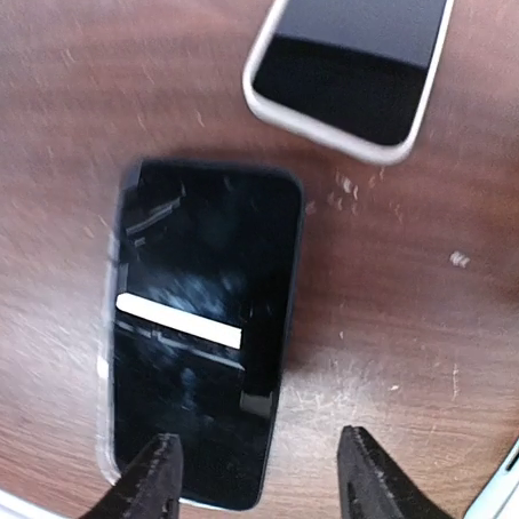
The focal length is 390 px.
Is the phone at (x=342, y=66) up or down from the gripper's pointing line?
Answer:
Up.
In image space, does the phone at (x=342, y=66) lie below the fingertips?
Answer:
No.
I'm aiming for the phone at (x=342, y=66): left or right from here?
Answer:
Right.
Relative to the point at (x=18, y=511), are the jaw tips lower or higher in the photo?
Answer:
Higher.
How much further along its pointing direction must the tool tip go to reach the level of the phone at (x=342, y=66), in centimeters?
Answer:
10.4 cm.
